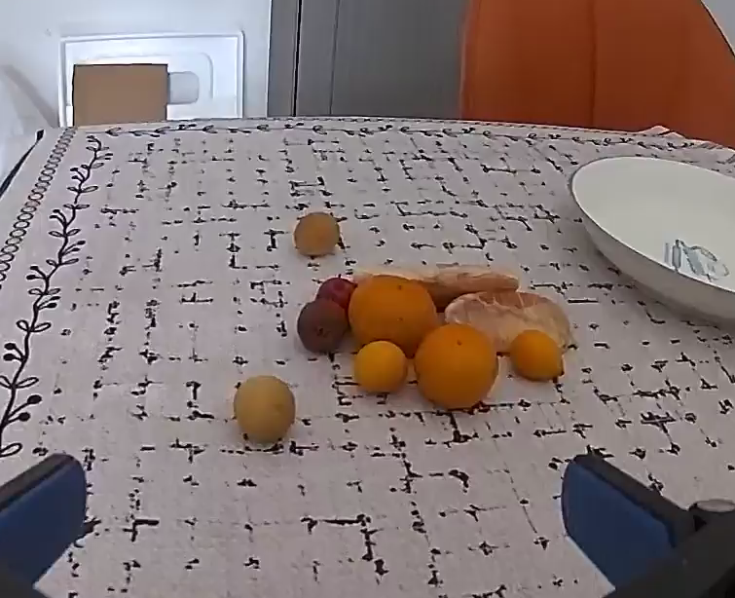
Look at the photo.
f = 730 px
What's the distance from my viewpoint to the white bowl at pixel (x=627, y=184)?
That's 51.5cm.

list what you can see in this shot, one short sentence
Assorted round fruits, two bread-like pieces, a white bowl, a patterned tablecloth, an orange chair-like object and two blue gripper fingers.

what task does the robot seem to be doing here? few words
Probably picking up fruit or bread

What distance is the fruits at pixel (x=413, y=330) from the camera at?
About 34.5cm from the camera.

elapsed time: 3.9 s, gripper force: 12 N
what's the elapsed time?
3.9 s

Which would the camera see as farther away: point (x=9, y=189) or point (x=263, y=78)?
I think point (x=263, y=78).

Could you tell me how far apart point (x=371, y=214) and point (x=63, y=110) really are?
Roughly 147.5cm in a straight line.

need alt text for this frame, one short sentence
A gripper faces a cluster of fruit and bread-like items on a patterned tablecloth, with a white bowl to the right.

